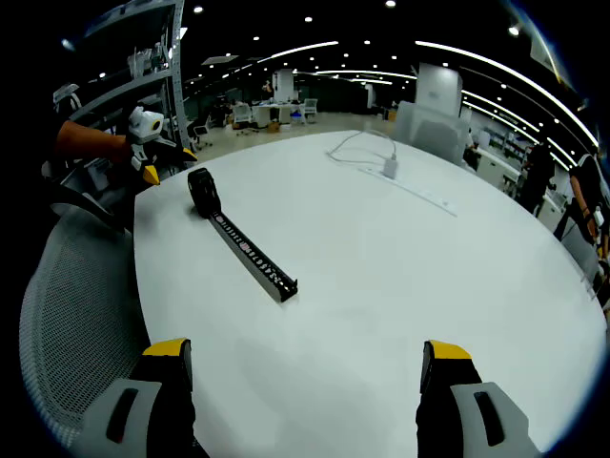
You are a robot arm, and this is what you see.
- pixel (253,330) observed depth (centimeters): 19
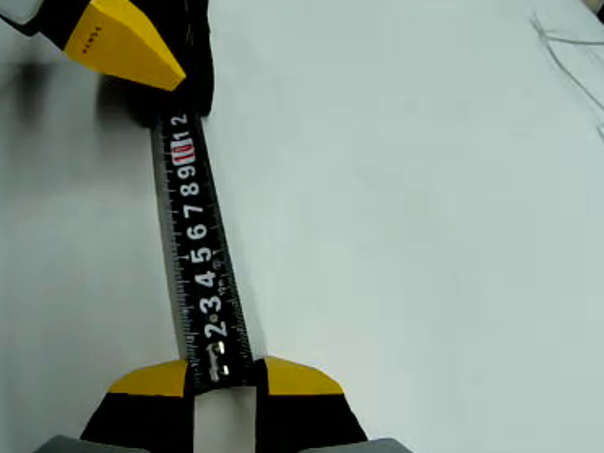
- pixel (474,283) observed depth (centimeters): 15
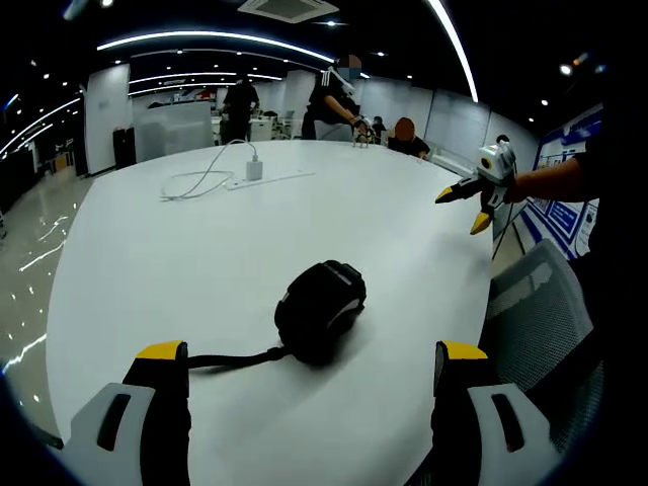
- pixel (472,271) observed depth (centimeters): 35
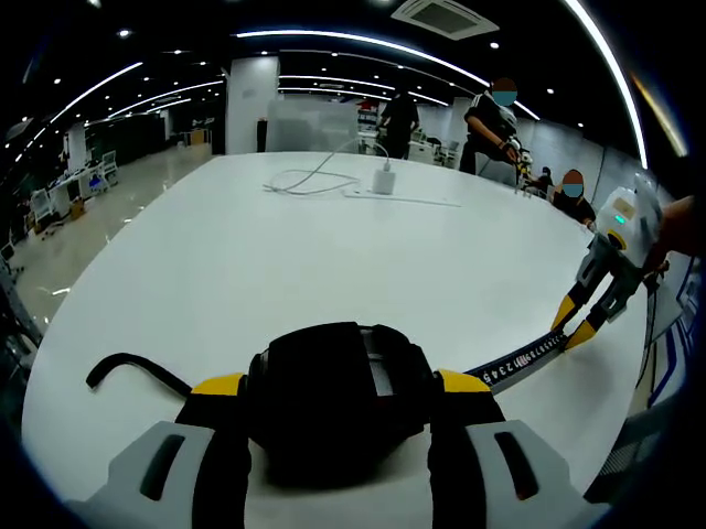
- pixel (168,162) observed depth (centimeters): 348
